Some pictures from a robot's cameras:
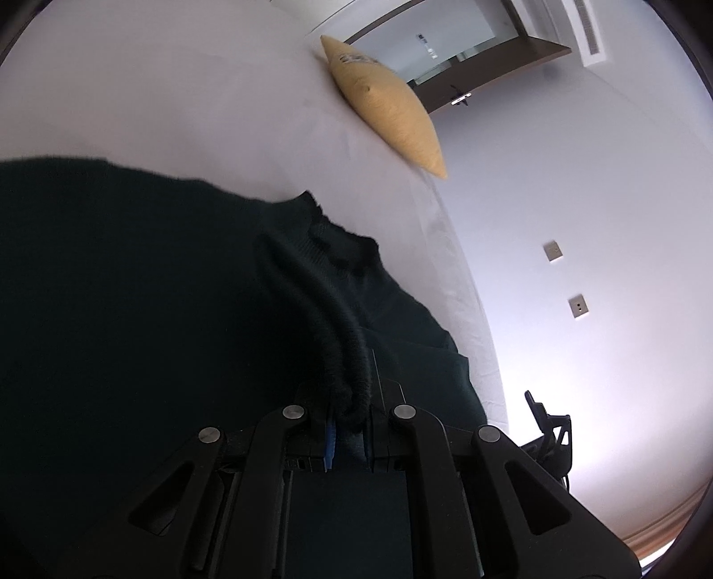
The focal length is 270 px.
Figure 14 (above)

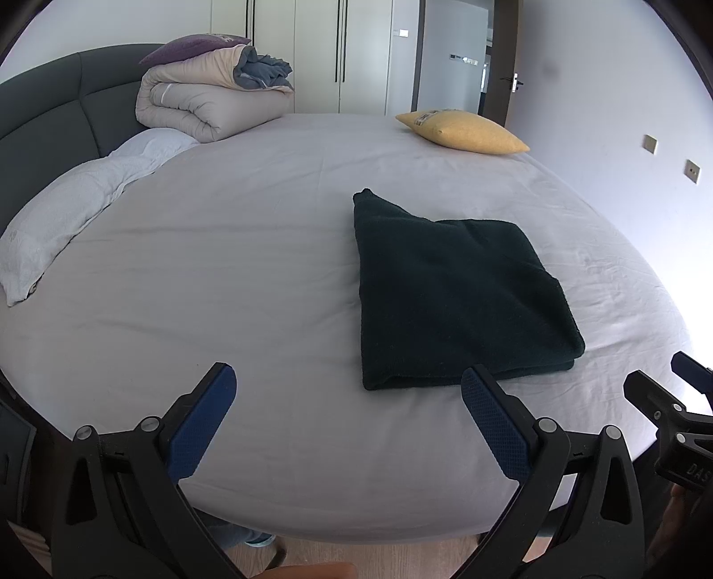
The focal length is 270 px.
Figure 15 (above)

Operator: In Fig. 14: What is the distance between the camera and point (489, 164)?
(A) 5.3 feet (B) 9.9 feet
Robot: (A)
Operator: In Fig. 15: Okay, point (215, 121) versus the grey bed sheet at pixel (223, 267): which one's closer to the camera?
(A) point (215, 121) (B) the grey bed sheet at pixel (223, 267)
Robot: (B)
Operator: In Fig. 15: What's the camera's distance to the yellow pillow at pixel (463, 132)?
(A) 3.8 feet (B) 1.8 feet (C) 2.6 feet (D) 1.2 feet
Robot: (C)
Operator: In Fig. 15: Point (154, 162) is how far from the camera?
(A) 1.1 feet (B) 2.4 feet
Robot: (B)
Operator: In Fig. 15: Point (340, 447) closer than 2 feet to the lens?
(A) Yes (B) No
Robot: (A)
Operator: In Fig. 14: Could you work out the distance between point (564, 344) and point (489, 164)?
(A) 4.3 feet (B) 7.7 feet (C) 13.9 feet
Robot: (A)
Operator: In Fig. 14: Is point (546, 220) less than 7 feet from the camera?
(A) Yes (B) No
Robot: (A)
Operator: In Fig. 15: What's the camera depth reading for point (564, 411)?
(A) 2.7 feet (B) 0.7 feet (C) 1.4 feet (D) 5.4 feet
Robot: (B)
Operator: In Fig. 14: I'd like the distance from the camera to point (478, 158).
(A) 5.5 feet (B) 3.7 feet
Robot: (A)
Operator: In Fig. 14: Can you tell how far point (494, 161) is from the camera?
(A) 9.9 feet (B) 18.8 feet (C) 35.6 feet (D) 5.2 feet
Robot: (D)
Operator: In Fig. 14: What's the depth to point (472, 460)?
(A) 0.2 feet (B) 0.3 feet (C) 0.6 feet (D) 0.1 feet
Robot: (A)
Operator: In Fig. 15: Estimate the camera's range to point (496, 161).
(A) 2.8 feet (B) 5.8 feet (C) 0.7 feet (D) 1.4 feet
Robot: (A)
